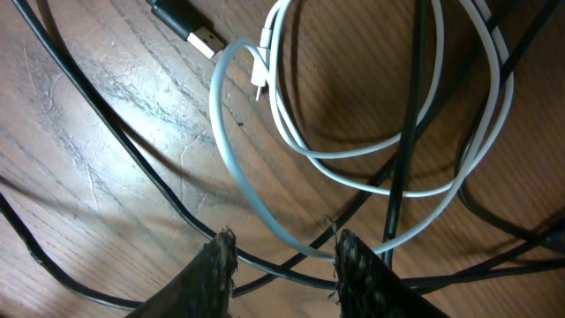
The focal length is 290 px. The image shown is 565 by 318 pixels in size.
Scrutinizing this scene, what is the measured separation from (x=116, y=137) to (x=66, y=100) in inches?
1.17

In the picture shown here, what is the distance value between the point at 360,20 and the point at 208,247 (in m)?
0.114

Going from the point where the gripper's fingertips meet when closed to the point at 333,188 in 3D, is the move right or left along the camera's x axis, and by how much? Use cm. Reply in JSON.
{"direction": "right", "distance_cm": 3.0}

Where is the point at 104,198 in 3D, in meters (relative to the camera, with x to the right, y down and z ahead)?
(-0.099, 0.023, 0.161)

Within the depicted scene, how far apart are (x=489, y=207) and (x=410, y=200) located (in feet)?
0.159

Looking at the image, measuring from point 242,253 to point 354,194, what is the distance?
0.075 m

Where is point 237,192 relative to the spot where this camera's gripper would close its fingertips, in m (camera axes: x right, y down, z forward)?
(-0.024, -0.016, 0.065)

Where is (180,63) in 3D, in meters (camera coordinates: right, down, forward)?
(-0.047, -0.045, 0.135)

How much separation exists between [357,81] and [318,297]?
13.8cm

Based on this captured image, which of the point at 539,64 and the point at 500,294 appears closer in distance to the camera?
the point at 539,64

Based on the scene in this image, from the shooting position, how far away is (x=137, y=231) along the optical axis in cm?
17.0

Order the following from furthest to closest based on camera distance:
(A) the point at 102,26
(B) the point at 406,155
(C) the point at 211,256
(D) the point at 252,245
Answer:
(D) the point at 252,245 → (B) the point at 406,155 → (A) the point at 102,26 → (C) the point at 211,256

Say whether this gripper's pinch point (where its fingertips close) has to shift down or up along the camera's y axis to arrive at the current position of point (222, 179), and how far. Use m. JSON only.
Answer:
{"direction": "up", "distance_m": 0.023}

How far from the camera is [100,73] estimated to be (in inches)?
5.37

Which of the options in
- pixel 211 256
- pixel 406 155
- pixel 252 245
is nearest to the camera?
pixel 211 256

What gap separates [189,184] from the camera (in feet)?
0.519

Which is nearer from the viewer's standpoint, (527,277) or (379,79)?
(379,79)

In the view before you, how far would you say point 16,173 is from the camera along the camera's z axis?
0.507ft

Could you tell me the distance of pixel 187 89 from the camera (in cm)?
14.0

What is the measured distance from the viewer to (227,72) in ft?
0.447

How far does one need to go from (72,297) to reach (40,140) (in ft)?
0.360

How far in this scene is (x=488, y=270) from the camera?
183 millimetres

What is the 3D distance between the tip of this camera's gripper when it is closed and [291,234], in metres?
0.077

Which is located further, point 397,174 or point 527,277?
point 527,277

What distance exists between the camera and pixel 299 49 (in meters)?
0.133

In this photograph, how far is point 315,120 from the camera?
145 millimetres

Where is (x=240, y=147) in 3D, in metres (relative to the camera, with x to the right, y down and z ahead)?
(-0.021, -0.005, 0.150)
